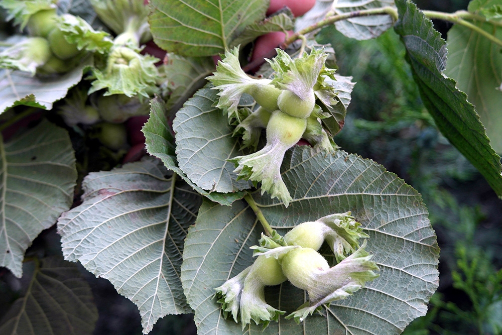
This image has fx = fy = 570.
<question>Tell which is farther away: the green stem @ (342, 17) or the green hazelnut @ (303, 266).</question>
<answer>green stem</answer>
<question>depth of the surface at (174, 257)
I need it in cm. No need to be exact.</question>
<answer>25</answer>
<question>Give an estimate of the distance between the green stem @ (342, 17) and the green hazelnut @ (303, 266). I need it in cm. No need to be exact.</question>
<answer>13</answer>
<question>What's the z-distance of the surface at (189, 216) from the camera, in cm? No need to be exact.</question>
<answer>26</answer>
